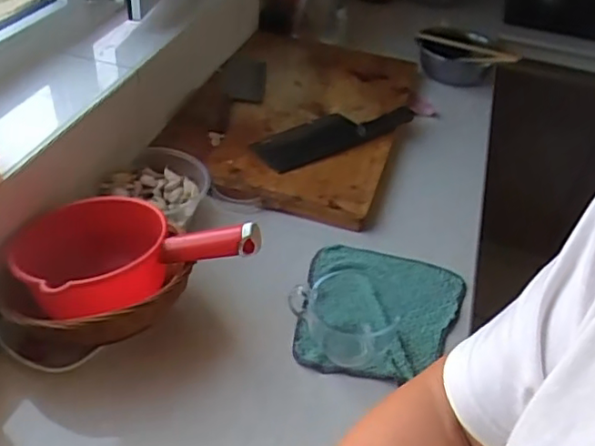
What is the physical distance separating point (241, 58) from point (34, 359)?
0.82 m

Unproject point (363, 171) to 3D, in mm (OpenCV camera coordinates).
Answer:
(110, -86, 1011)

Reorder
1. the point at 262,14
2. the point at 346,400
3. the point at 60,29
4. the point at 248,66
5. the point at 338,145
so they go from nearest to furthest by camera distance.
the point at 346,400 < the point at 60,29 < the point at 338,145 < the point at 248,66 < the point at 262,14

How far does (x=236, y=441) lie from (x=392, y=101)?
0.77m

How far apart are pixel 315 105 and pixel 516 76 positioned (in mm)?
506

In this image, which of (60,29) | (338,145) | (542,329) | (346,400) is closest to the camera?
(542,329)

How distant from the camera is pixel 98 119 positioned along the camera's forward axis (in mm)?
863

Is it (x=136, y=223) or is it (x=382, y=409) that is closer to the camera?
(x=382, y=409)

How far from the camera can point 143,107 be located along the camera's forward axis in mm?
1028

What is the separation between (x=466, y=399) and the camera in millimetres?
348

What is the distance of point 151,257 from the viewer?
0.67 meters

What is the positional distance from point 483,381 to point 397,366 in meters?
0.41

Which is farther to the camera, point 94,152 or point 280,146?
point 280,146

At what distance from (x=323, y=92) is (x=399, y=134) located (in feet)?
0.65

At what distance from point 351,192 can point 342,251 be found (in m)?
0.12

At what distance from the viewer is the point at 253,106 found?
1.16m

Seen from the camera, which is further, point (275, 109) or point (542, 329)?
point (275, 109)

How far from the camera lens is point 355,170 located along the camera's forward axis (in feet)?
3.32

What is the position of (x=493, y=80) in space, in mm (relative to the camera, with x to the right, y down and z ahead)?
(436, -317, 1346)

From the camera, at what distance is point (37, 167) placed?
2.472ft

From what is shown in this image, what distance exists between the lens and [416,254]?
3.388 ft

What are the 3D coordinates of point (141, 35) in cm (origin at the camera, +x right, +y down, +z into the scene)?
(-26.6, -31.9, 103.4)

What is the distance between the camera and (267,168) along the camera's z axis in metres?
0.98
